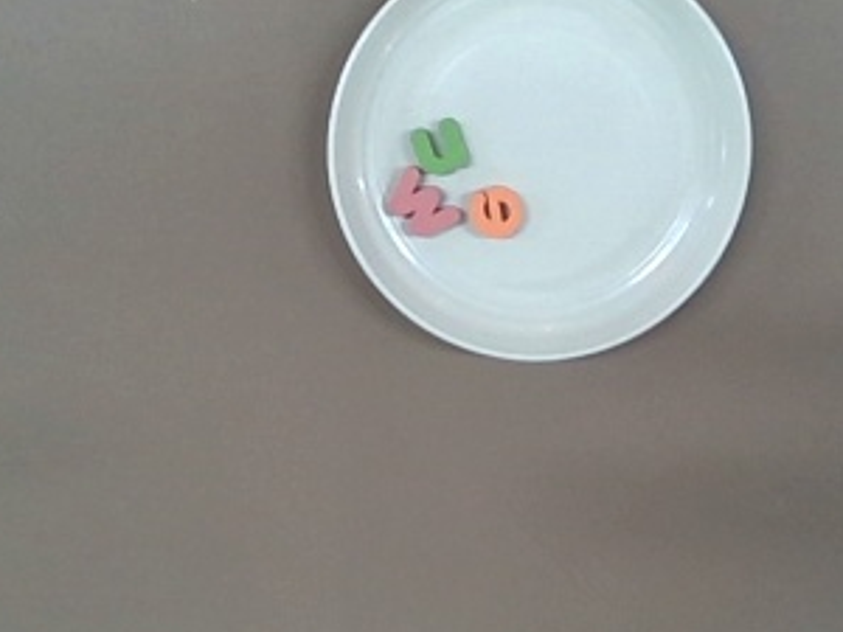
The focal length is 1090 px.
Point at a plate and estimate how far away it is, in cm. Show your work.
Position in the image: (594, 91)
Endpoints: (348, 243), (728, 53)
Size in the image = sqrt((728 - 348)^2 + (243 - 53)^2) = 425 px
True size ≈ 19.8 cm
Depth = focal length * true size / size in the image = 1090 * 19.8 / 425 = 50.8 cm
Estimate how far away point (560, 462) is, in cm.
57.2
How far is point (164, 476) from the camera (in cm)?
57.7
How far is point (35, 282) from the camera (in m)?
0.553
